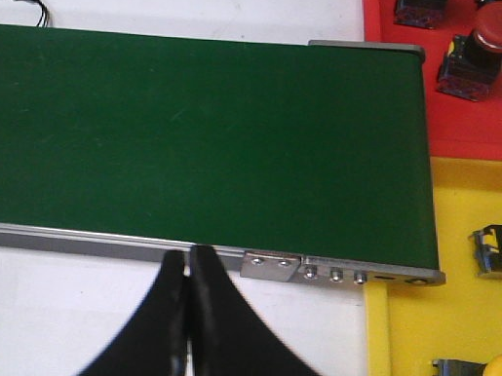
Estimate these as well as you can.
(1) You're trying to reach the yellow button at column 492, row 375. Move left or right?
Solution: right
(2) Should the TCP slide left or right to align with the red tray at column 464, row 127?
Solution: right
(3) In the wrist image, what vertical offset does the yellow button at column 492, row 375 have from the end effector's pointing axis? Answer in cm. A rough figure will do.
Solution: down by 12 cm
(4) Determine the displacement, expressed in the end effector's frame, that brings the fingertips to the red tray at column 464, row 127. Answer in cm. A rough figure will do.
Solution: right by 21 cm / down by 4 cm / forward by 27 cm
